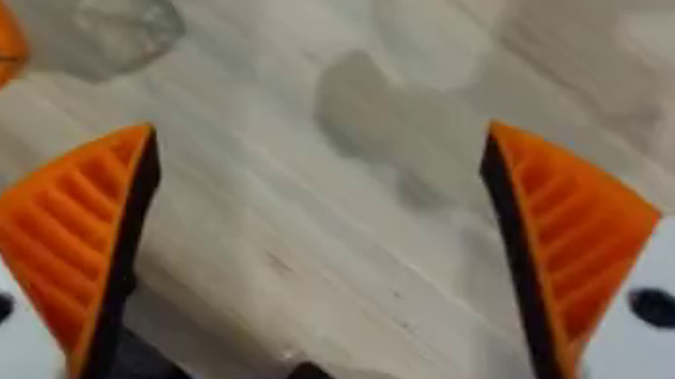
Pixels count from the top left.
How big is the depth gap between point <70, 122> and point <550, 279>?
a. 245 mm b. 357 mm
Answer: b.
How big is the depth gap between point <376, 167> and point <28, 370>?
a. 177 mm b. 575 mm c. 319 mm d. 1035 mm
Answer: c.
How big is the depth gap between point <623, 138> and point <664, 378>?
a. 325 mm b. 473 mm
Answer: a.
